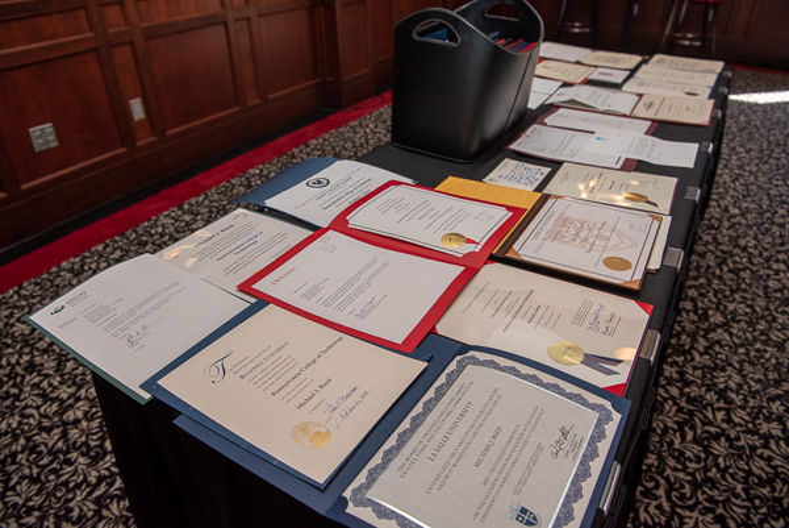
- Ignore everything else; how wide is the diploma located at [291, 390]? Use centimeters.
- Looks like 17.4 cm.
- How big is the blue certificate folder located at [286, 182] along its longest side? Use centimeters.
- Around 32.0 cm long.
- How long is the diploma located at [291, 390] in actual size? Use centimeters.
- 29.1 cm, roughly.
